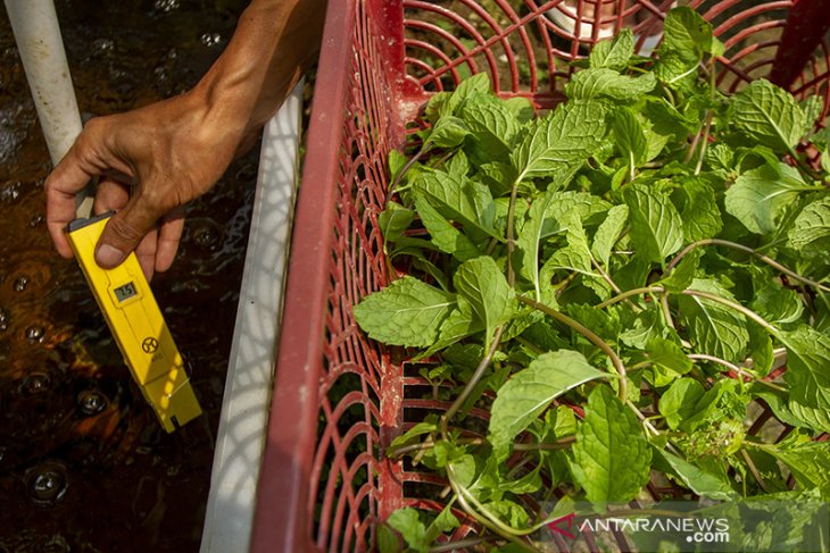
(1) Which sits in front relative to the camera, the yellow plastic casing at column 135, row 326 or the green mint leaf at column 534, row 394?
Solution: the green mint leaf
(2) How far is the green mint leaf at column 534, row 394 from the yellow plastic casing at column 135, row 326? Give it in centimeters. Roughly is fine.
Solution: about 27 cm
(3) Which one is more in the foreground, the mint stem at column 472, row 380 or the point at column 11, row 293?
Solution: the mint stem at column 472, row 380
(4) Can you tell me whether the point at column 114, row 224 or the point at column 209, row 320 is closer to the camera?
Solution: the point at column 114, row 224
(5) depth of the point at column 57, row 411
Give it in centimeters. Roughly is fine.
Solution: about 75 cm
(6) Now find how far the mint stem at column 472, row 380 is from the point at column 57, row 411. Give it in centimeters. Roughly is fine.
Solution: about 32 cm
